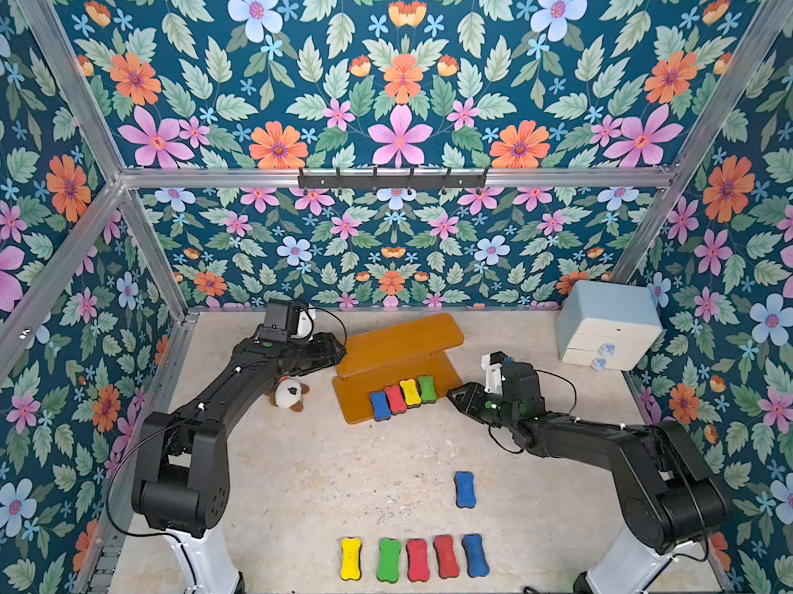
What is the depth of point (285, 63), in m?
0.796
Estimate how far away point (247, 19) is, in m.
0.744
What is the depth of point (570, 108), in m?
0.859
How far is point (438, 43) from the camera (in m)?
0.767
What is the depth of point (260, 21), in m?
0.745
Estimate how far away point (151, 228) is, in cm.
106.8
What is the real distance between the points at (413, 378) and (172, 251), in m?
0.687
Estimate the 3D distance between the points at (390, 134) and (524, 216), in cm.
38.0
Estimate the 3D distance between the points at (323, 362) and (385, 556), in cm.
38.6
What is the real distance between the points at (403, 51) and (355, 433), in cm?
75.1
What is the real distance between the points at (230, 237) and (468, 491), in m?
0.806
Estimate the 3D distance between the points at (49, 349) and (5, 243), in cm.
19.3
